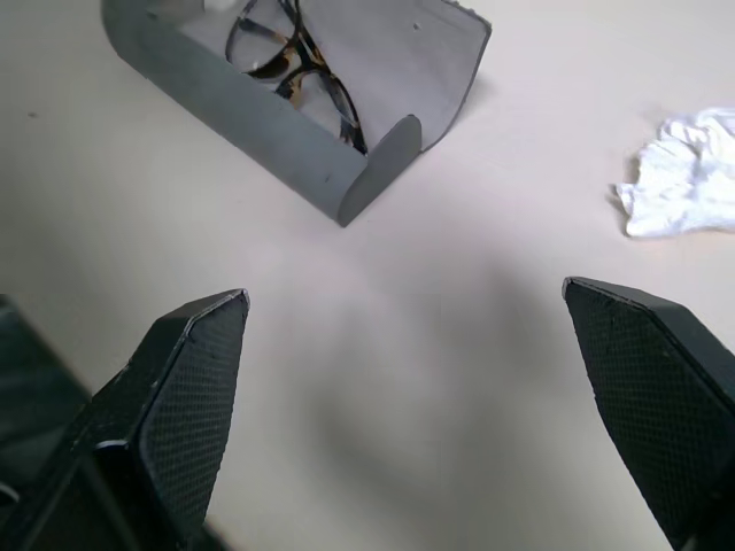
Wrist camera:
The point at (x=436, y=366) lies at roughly 162 mm from the camera.
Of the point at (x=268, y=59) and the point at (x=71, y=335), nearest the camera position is the point at (x=71, y=335).
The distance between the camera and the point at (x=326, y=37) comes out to 256 mm.
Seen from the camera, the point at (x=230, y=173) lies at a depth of 206 mm.
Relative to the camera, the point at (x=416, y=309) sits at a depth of 176 mm.
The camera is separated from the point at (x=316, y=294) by 178 mm.
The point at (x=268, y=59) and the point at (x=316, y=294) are 146 mm apart.
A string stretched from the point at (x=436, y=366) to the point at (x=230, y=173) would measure 125 mm.
